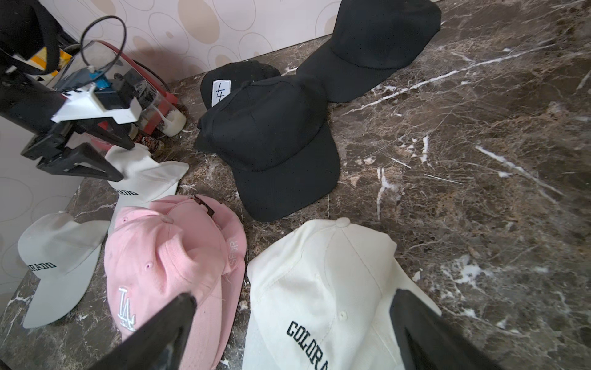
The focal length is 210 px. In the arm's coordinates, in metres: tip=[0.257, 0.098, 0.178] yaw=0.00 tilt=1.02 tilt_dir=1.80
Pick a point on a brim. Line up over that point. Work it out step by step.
Brim: pixel (278, 190)
Going straight down, the gripper lands at: (336, 306)
Gap right in the image ≈ -0.083 m
Gap up in the image ≈ 0.142 m
Image right, in the arm's axes = (cos(yaw), sin(yaw)) = (cos(0.00), sin(0.00)) = (1.000, 0.000)
Image up, in the arm's axes = (-sin(yaw), cos(yaw)) = (0.000, 1.000)
Move = gap right × image right + gap up × image up = -0.083 × (1.000, 0.000) + 0.142 × (0.000, 1.000) = (-0.083, 0.142) m
Goal = tip + move = (0.257, 0.098) + (-0.083, 0.142) = (0.174, 0.240) m
Length of the move = √((-0.083)² + 0.142²) = 0.164 m
Lined up to begin with (within 0.02 m)? 0.164 ≥ 0.02, so no
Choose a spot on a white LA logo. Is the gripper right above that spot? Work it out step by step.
White LA logo: pixel (128, 321)
Going straight down, the gripper lands at: (336, 306)
Gap right in the image ≈ -0.208 m
Gap up in the image ≈ -0.014 m
Image right, in the arm's axes = (cos(yaw), sin(yaw)) = (cos(0.00), sin(0.00)) = (1.000, 0.000)
Image up, in the arm's axes = (-sin(yaw), cos(yaw)) = (0.000, 1.000)
Move = gap right × image right + gap up × image up = -0.208 × (1.000, 0.000) + (-0.014) × (0.000, 1.000) = (-0.208, -0.014) m
Goal = tip + move = (0.257, 0.098) + (-0.208, -0.014) = (0.049, 0.084) m
Length of the move = √((-0.208)² + (-0.014)²) = 0.208 m
Lined up (within 0.02 m)? 0.208 ≥ 0.02, so no
